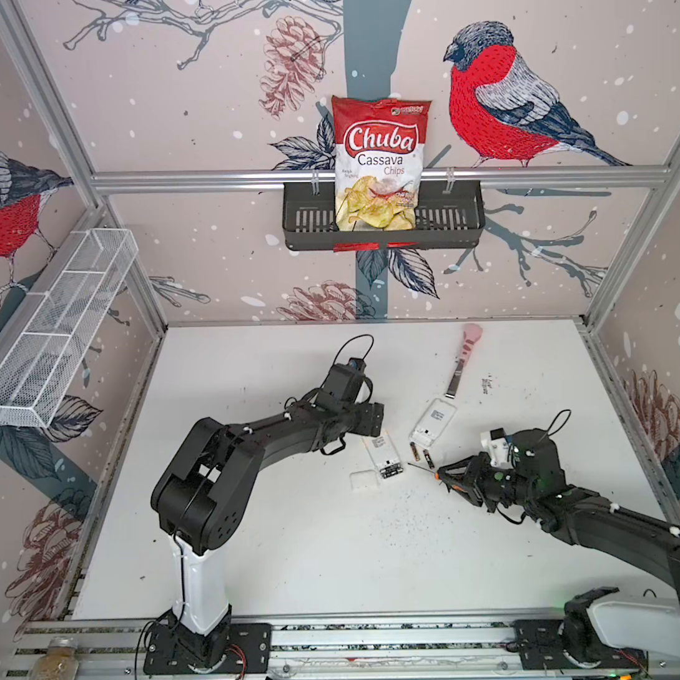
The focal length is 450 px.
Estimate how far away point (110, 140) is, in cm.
90.8
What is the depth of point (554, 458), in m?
0.697
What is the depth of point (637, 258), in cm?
108.7
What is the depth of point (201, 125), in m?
0.903
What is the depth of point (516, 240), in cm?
109.9
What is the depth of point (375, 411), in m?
0.903
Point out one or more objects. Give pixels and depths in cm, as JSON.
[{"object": "white battery cover", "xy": [366, 479], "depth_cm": 93.8}, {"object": "red cassava chips bag", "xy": [380, 146], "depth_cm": 84.3}, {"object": "white mesh wire tray", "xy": [22, 393], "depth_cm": 70.2}, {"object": "black wire basket shelf", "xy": [452, 214], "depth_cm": 96.5}]
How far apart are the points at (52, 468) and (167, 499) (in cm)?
48.5
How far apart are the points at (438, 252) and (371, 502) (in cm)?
62.6
